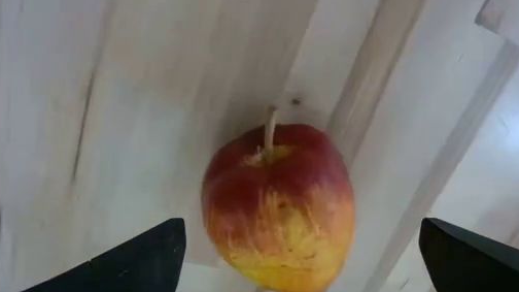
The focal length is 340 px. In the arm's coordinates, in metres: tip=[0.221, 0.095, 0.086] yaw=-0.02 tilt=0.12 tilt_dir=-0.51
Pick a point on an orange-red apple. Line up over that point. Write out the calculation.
Orange-red apple: at (279, 206)
Where the gripper would land: (295, 194)
Gap right in the picture ~ -0.007 m
Gap up in the picture ~ -0.004 m
Picture right, in the arm's axes = (cos(yaw), sin(yaw)) = (cos(-0.02), sin(-0.02)) = (1.000, -0.020)
Picture up, in the arm's axes = (-sin(yaw), cos(yaw)) = (0.020, 1.000)
Move = gap right * picture right + gap up * picture up = -0.007 * (1.000, -0.020) + (-0.004) * (0.020, 1.000) = (-0.007, -0.004) m
Goal = tip + move = (0.221, 0.095) + (-0.007, -0.004) = (0.214, 0.091) m
Distance to move = sqrt((-0.007)**2 + (-0.004)**2) = 0.008 m
Lined up before moving (within 0.02 m)? 0.008 < 0.02, so yes
